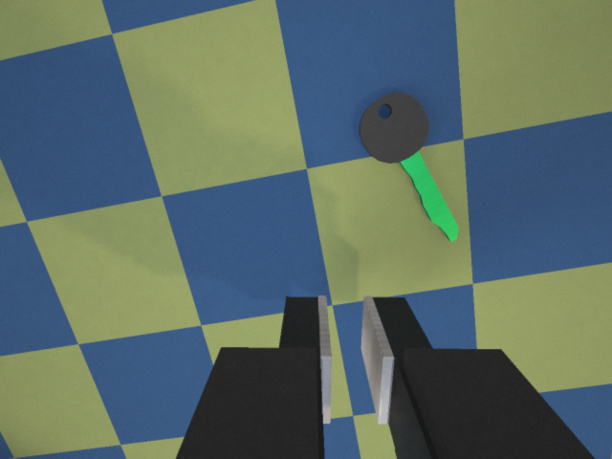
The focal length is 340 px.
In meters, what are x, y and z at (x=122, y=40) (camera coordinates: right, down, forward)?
(-0.053, -0.054, 0.096)

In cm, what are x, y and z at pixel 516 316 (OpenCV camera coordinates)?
(7.2, 3.0, 11.5)

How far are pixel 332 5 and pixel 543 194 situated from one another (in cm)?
8.4

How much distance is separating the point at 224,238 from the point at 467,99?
8.5 centimetres

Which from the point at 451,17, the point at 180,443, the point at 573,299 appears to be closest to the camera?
the point at 451,17

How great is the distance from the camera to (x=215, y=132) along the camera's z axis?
0.10 metres

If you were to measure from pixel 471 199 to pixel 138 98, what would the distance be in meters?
0.11

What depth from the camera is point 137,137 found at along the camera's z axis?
0.10 meters

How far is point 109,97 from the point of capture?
10.1 centimetres

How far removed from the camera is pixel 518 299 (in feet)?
0.37

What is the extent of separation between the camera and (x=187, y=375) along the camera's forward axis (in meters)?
0.13

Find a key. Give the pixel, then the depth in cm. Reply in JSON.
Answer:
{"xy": [404, 148], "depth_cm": 9.8}

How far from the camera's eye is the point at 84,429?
0.444 feet

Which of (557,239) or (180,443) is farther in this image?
(180,443)

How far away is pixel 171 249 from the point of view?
11.3 cm

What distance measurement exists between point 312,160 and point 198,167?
36 millimetres

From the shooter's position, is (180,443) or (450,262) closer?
(450,262)

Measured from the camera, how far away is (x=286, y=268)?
0.372ft
